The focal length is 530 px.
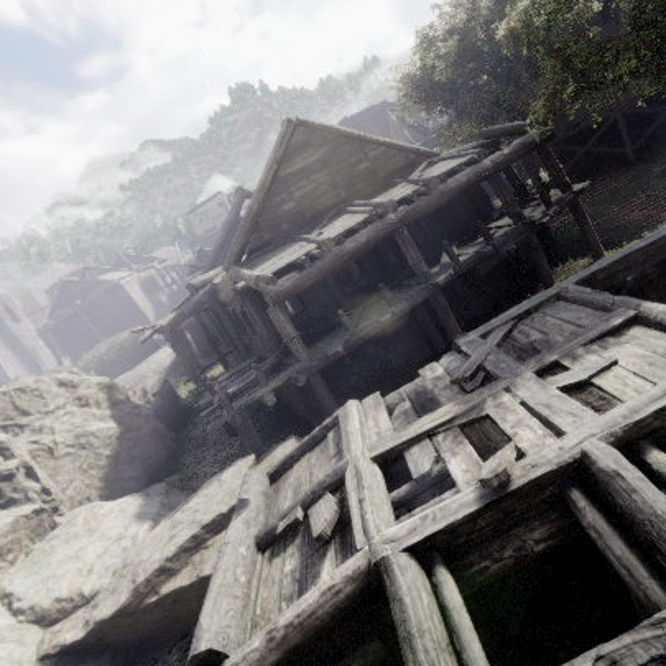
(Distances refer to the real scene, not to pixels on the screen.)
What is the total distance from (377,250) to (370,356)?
3.51 meters

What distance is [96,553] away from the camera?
500 inches

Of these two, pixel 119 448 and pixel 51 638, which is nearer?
pixel 51 638

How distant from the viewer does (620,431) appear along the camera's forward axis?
4.71m

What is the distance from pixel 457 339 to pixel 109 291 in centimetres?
5660

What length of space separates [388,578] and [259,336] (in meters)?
13.2

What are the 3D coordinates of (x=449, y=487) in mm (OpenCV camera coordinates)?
(2549, 3374, 10948)

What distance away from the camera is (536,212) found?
59.8 feet

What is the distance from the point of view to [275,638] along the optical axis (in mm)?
5084

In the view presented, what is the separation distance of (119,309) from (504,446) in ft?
196

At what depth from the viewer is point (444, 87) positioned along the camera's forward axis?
27.7 meters

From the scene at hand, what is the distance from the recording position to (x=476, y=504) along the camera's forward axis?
486cm

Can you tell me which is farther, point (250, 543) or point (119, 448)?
point (119, 448)

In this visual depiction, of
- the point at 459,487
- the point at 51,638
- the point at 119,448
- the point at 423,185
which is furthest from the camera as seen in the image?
the point at 119,448

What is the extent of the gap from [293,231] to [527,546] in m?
14.3

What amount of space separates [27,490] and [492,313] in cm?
1558

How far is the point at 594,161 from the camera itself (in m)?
31.8

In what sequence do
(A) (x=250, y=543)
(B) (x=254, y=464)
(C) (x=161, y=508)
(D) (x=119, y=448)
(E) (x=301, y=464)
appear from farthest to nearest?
(D) (x=119, y=448)
(C) (x=161, y=508)
(B) (x=254, y=464)
(E) (x=301, y=464)
(A) (x=250, y=543)

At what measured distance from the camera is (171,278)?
218ft

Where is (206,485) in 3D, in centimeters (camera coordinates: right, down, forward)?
(-305, 379, 1303)

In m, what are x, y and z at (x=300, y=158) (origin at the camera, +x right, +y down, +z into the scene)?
(-0.94, -5.46, 17.68)

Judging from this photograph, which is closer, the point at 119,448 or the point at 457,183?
the point at 457,183

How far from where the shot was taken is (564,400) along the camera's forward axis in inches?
225
